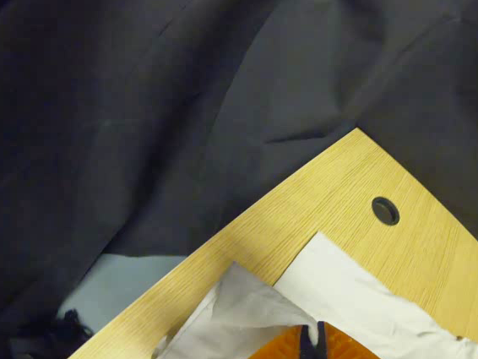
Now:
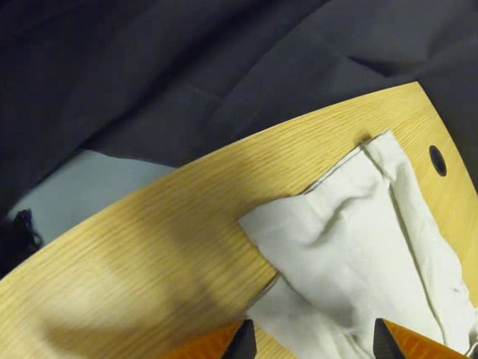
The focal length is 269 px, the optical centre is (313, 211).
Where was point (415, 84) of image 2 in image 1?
[355, 131]
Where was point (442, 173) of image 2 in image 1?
[394, 222]
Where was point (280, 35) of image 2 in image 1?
[205, 140]
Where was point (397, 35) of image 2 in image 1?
[299, 104]
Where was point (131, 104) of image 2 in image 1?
[125, 217]
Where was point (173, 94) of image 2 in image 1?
[156, 201]
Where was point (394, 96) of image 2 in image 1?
[323, 163]
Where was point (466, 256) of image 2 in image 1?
[442, 295]
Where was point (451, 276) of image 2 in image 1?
[410, 327]
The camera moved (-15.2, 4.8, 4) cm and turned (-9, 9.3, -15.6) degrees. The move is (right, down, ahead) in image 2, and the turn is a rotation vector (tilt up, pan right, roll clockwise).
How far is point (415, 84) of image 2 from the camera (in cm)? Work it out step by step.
In image 1: (355, 131)
Lens distortion: too large to triangulate
Depth ≈ 47.4 cm
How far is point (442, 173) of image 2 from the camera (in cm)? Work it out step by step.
In image 1: (394, 222)
Lens distortion: too large to triangulate
Depth ≈ 40.9 cm
